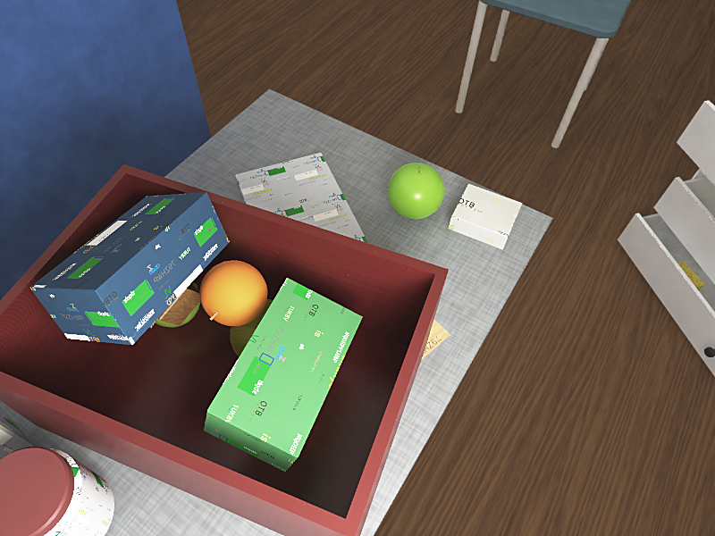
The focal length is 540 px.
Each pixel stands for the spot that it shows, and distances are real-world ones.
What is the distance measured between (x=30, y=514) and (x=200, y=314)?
28.8 centimetres

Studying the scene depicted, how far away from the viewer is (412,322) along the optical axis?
61.8 cm

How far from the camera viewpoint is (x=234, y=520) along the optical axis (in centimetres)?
55.4

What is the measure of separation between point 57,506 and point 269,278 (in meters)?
0.318

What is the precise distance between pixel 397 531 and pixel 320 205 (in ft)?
2.698

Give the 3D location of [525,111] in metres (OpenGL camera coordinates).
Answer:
(0.645, 0.604, -2.060)

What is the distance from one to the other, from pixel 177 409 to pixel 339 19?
85.89 inches

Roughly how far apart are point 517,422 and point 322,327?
997 mm

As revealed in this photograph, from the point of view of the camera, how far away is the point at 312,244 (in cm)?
56.9

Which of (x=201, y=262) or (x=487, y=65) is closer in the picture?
(x=201, y=262)

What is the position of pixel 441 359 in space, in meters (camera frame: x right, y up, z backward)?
(0.104, -0.113, -0.663)

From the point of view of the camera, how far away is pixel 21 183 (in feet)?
2.795

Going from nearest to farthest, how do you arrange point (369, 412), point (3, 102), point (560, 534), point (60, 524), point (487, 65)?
point (60, 524), point (369, 412), point (3, 102), point (560, 534), point (487, 65)

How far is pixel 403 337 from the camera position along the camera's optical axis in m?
0.655

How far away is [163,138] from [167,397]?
633 mm

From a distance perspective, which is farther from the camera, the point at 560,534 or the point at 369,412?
the point at 560,534

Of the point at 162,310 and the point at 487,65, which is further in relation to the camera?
the point at 487,65

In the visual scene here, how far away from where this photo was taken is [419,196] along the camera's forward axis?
0.734 metres

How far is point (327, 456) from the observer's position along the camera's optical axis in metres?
0.589

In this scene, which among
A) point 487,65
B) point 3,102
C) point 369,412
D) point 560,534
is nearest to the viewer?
point 369,412

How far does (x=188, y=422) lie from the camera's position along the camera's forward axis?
23.88 inches

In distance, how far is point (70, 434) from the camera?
1.790 feet

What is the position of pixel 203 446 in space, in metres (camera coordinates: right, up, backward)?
(-0.171, -0.197, -0.592)
